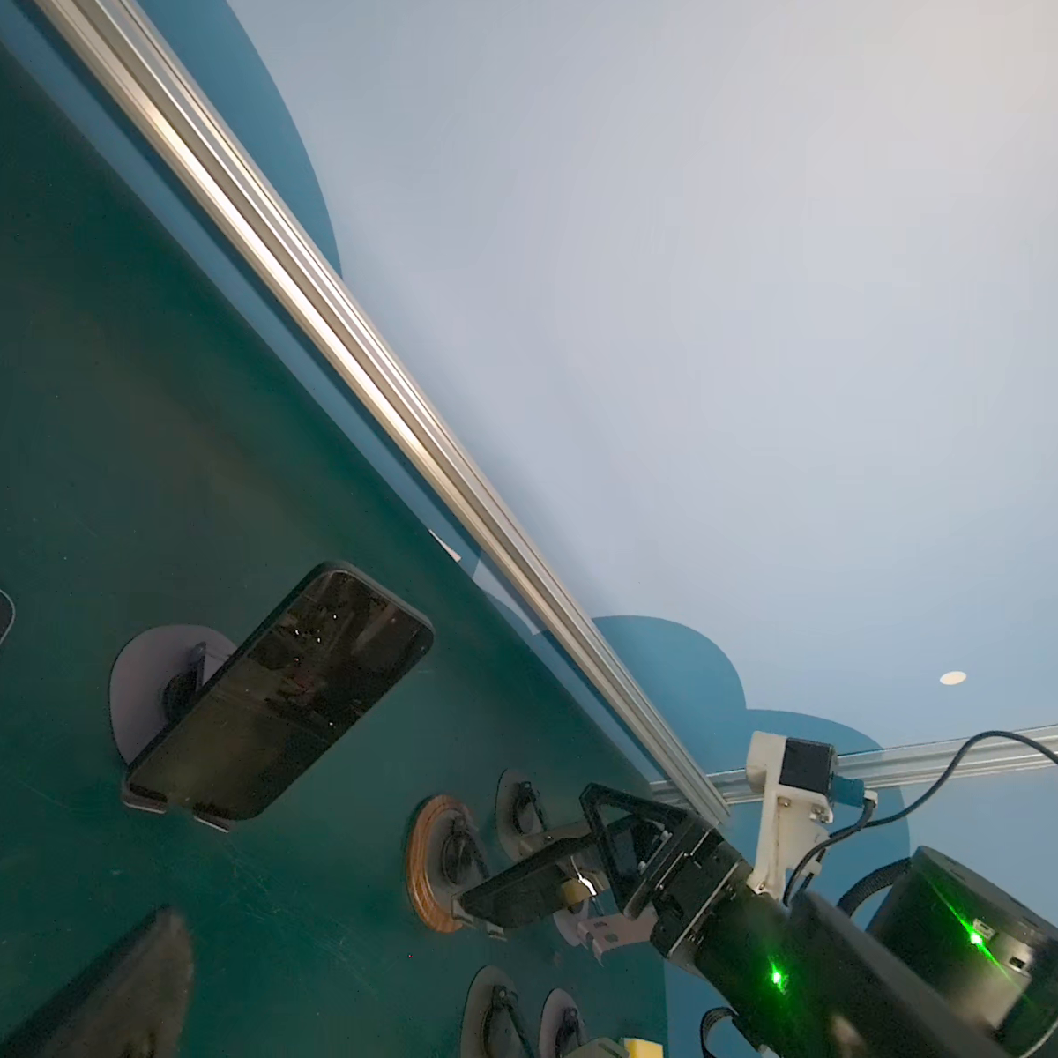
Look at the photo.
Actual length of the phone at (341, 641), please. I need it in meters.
0.142
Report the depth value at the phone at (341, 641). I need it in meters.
0.260
